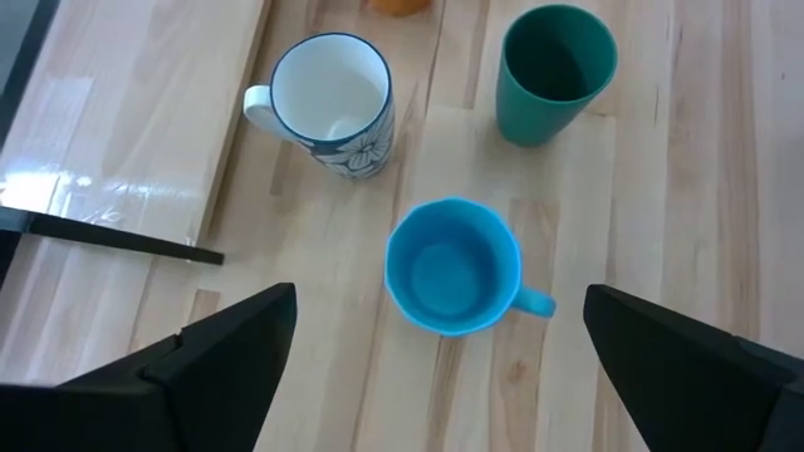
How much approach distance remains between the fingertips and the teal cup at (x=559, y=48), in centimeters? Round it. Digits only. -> 25
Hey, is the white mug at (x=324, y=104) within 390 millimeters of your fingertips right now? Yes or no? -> yes
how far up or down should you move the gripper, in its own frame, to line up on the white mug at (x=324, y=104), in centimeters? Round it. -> up by 4
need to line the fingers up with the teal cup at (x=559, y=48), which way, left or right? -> right
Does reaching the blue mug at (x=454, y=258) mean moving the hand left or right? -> right
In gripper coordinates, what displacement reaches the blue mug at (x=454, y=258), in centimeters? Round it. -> right by 3 / down by 9 / forward by 22
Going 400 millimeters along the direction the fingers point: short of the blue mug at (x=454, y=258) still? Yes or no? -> no
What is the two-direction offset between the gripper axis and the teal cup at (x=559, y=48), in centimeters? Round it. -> right by 11 / up by 8
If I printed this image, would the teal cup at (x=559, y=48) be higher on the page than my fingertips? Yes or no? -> yes
